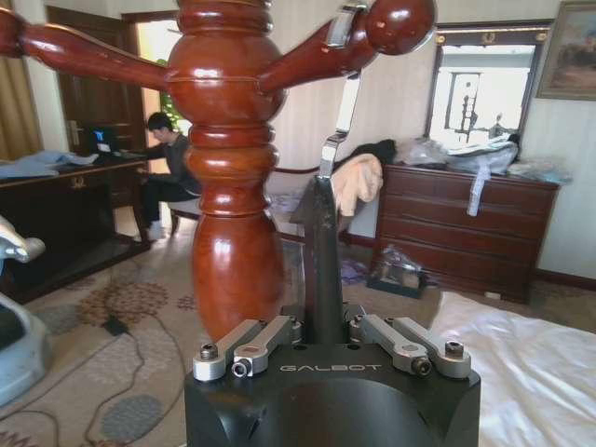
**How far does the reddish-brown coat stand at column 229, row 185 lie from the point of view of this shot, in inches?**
11.1 inches.

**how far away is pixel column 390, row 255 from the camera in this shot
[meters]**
2.951 meters.

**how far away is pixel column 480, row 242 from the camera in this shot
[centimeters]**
268.2 centimeters.

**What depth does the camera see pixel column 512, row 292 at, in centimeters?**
269.1 centimeters.

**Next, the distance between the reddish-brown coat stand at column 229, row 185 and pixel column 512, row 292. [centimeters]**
295.1 centimeters.

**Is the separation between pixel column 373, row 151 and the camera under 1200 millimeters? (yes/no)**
No.

